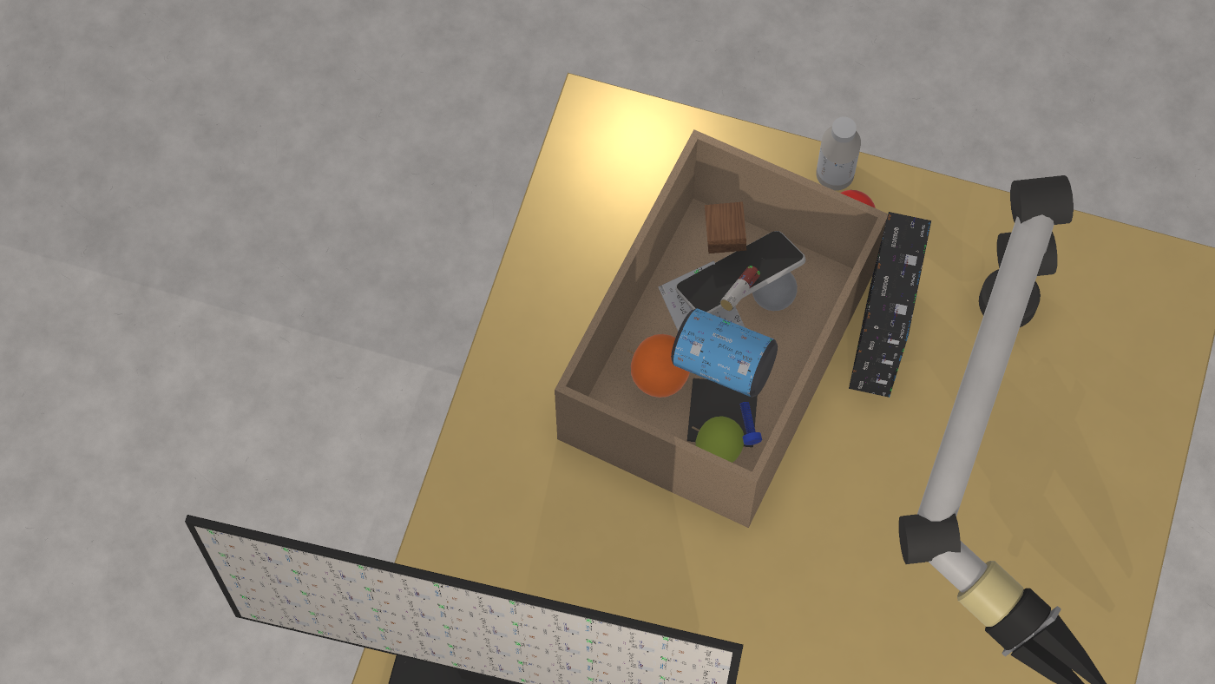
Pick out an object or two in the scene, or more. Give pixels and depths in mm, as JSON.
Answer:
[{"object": "box", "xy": [889, 304], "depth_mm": 2784}, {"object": "can", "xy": [724, 352], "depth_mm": 2808}]

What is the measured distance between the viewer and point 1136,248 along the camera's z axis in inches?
119.54

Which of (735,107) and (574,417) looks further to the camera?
(735,107)

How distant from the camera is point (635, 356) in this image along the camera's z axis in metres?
2.914

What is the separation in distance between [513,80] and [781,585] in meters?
1.414

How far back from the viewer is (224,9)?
4070 mm

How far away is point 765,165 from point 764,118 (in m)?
1.113

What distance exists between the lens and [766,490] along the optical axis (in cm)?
291.3

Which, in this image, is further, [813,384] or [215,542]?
[813,384]

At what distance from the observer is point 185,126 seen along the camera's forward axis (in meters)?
3.986

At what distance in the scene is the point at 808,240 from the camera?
3012mm

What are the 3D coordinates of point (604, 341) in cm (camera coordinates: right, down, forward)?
(-0.4, -0.1, 289.8)

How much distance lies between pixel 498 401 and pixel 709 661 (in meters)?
0.625

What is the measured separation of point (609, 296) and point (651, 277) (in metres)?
0.200

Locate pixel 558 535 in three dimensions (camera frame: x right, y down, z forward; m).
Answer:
(-0.060, 0.235, 2.892)

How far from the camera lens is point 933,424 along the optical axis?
294.7 centimetres

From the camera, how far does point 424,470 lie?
375.5cm

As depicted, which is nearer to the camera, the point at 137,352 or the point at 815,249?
the point at 815,249
